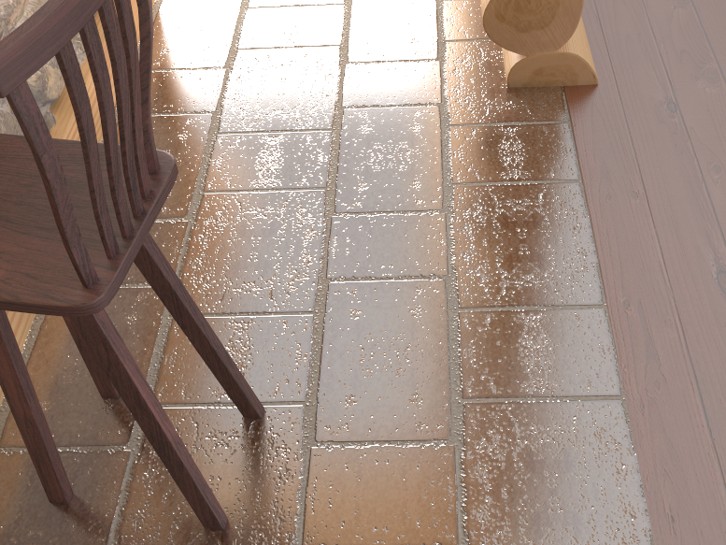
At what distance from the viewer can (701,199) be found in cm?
254

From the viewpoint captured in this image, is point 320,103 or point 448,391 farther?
point 320,103

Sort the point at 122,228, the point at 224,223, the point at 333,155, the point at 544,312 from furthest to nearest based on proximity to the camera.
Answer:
the point at 333,155 → the point at 224,223 → the point at 544,312 → the point at 122,228

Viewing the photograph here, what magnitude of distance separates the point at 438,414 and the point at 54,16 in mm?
1406

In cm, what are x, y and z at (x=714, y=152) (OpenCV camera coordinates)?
(115, -39, 268)

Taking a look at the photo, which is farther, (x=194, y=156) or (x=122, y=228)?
(x=194, y=156)

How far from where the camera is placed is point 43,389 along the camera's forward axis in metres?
2.28

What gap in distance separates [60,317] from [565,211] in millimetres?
1546

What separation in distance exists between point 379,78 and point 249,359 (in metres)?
1.30

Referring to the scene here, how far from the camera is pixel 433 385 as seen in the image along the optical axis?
2177mm

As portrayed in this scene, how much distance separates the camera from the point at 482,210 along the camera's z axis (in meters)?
2.59

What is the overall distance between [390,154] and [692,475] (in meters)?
1.41

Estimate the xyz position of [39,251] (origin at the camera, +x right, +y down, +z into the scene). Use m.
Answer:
(-0.54, -0.03, 1.41)

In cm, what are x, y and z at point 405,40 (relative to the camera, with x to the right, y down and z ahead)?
(17, -91, 324)

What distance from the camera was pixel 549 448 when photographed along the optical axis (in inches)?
79.8

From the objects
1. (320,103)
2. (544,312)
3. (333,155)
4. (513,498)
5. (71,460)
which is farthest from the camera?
(320,103)

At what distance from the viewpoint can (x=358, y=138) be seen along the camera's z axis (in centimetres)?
287

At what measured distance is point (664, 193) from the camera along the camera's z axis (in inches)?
101

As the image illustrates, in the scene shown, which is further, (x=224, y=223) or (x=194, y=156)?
(x=194, y=156)

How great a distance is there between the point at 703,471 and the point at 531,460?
1.33 feet

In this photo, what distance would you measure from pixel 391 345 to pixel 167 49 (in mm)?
1736

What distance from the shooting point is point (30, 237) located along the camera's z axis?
1.43m

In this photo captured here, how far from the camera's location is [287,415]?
215 cm
